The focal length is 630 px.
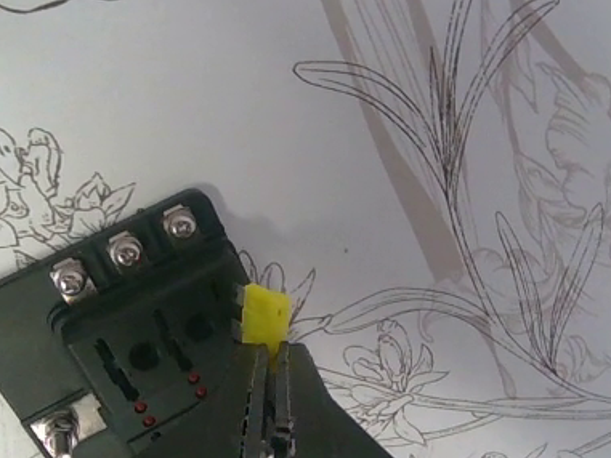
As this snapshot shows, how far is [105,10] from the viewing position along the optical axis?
0.15 m

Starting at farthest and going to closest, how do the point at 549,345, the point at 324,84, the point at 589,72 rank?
the point at 549,345 > the point at 589,72 > the point at 324,84

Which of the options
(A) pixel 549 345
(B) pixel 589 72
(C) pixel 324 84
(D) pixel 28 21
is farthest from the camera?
(A) pixel 549 345

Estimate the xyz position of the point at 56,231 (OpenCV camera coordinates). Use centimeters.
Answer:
(-6.3, 0.1, 15.6)

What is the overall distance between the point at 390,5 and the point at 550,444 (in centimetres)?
17.5

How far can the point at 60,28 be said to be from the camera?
147mm

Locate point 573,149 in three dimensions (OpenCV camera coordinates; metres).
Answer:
(0.087, -0.025, 0.211)

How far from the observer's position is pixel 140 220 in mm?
159

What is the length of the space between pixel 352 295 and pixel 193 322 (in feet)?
0.18

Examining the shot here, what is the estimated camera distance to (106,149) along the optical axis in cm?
15.6

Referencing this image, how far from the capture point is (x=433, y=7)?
180 mm

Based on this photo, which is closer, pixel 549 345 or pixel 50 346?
pixel 50 346

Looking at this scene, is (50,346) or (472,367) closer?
(50,346)

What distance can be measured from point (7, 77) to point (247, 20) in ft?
0.20

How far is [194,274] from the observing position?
0.508 feet

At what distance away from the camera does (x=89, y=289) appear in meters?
0.15

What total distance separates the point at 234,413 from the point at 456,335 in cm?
13.2

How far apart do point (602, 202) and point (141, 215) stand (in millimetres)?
156

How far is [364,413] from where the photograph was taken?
206mm

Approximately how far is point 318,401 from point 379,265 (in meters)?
0.10

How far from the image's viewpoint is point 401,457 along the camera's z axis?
0.22 meters

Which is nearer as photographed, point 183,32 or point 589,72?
point 183,32

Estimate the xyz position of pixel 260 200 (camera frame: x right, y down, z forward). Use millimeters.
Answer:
(-12, -7, 175)
